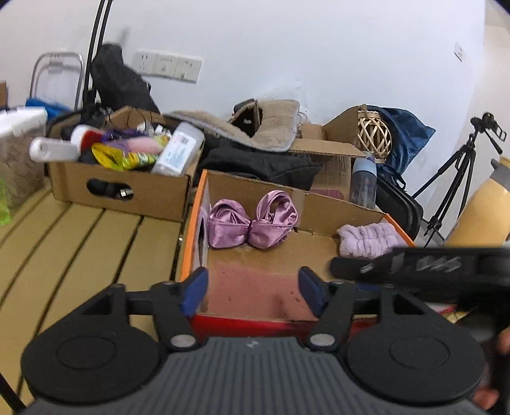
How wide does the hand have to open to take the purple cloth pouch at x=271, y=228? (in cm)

I'd put it at 5.1 centimeters.

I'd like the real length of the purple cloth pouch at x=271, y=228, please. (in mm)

76 millimeters.

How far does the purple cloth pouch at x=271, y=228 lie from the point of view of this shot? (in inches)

11.5 inches from the camera.

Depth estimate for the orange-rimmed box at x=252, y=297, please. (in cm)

Depth: 24.0 centimeters.

